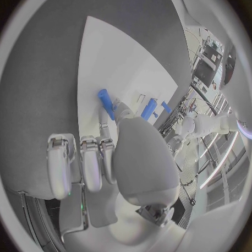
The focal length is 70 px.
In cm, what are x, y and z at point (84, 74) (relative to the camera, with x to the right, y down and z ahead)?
(-5.0, -5.1, 7.4)

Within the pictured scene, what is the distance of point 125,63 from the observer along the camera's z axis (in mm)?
96

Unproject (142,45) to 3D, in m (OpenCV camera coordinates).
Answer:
(0.028, -0.103, 0.091)

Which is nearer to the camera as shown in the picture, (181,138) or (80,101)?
(80,101)

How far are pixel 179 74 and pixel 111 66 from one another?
0.30 meters

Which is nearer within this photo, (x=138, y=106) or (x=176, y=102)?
(x=138, y=106)

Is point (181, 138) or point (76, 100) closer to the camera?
point (76, 100)

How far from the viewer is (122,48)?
0.08m

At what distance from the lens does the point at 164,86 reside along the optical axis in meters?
0.21

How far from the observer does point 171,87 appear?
247 millimetres

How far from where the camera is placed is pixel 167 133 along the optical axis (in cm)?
88.9

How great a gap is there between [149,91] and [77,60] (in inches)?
6.46

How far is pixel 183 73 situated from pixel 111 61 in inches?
13.50

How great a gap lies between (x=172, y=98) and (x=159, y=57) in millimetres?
283

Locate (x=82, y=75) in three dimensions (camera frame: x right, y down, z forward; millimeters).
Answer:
(-52, -50, 74)

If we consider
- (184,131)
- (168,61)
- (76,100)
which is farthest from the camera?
(184,131)

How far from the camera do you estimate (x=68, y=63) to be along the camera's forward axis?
0.193 feet

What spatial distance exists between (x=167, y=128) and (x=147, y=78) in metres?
0.82

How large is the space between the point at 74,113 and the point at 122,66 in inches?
3.83

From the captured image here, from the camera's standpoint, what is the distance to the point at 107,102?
10.9 cm

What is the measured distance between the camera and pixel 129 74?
0.11 metres

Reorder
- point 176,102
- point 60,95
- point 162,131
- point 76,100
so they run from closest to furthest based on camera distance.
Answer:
point 60,95
point 76,100
point 176,102
point 162,131

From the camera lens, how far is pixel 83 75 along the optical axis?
75 millimetres
